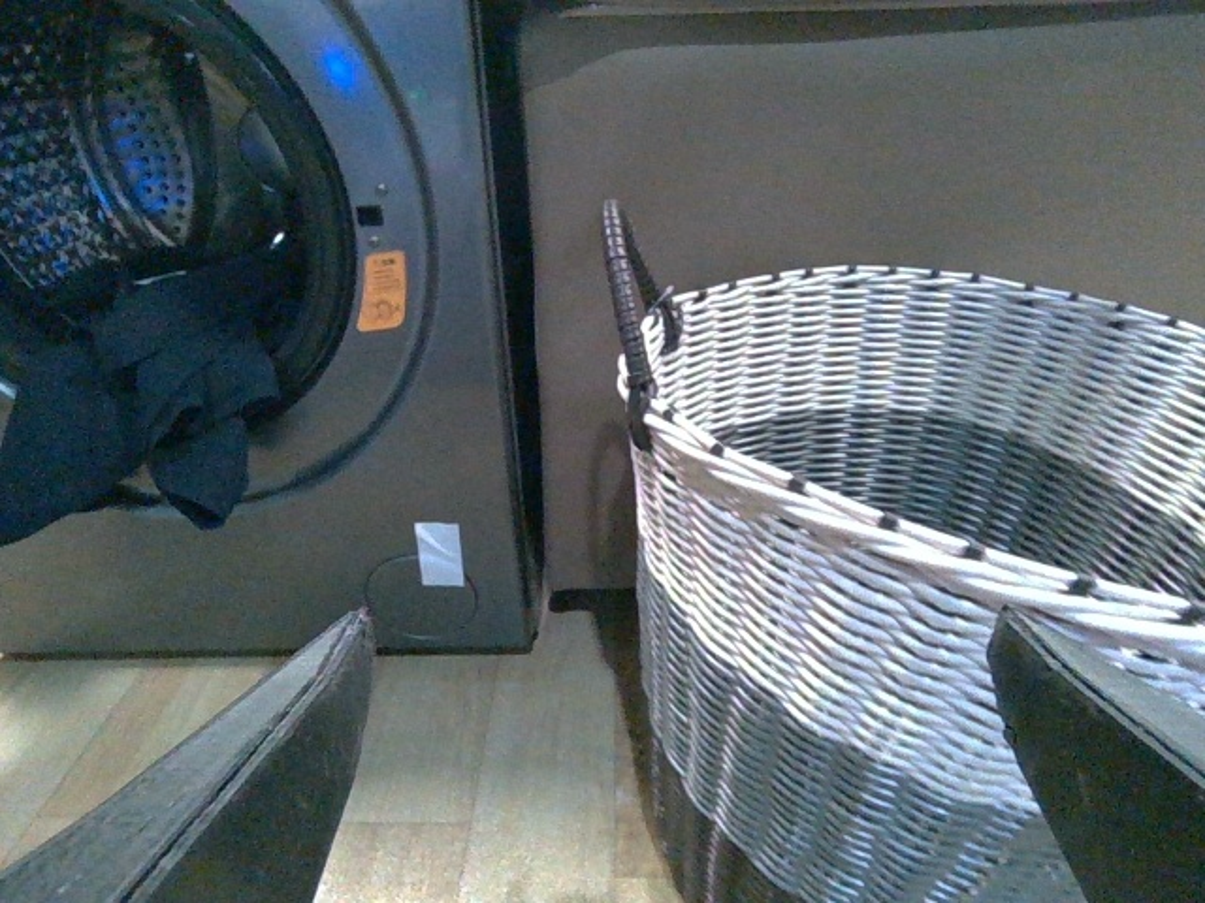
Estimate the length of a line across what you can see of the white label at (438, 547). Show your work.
Real size: about 5.5 cm
Edges: (436, 523), (442, 585)
Apparent size = sqrt((442 - 436)^2 + (585 - 523)^2) = 62 px
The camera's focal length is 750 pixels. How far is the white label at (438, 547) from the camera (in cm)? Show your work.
Distance = focal length * real size / apparent size = 750 * 5.5 / 62 = 66.5 cm
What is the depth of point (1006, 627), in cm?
9.9
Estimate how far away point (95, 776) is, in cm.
70.3
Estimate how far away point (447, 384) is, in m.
0.556
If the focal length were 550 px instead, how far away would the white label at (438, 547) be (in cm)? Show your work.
Distance = focal length * real size / apparent size = 550 * 5.5 / 62 = 48.8 cm
